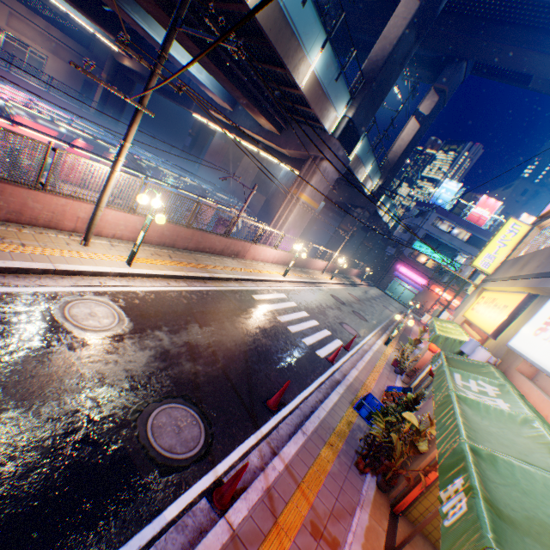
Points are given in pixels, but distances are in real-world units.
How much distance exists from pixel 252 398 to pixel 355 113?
19305mm

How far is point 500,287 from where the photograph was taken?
348 inches

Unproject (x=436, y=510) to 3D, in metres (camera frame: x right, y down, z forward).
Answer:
(2.58, 3.77, 4.41)

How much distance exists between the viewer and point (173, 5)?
37.6 ft

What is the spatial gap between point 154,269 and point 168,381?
14.7ft

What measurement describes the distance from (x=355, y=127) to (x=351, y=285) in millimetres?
17740

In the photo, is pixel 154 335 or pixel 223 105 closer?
pixel 154 335

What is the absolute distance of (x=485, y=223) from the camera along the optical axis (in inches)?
1710

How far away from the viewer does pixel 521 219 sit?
40.4 m

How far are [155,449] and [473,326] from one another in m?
11.8

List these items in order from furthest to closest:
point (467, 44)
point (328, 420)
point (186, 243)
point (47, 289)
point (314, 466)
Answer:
point (467, 44) → point (186, 243) → point (328, 420) → point (47, 289) → point (314, 466)

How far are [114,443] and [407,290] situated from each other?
5137cm

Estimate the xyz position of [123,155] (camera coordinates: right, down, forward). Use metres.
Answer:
(-4.01, -3.15, 7.28)

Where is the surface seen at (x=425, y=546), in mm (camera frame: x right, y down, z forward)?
(2946, 5296, 5371)

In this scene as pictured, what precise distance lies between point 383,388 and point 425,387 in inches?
60.9

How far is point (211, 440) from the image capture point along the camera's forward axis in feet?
16.6

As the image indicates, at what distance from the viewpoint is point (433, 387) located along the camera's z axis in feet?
14.2

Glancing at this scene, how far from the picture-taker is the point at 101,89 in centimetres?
3344

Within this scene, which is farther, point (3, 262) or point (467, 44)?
point (467, 44)

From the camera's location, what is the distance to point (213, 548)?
11.5 ft

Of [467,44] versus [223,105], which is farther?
[467,44]

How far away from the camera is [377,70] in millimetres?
17875

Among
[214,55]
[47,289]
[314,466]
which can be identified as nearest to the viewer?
[314,466]
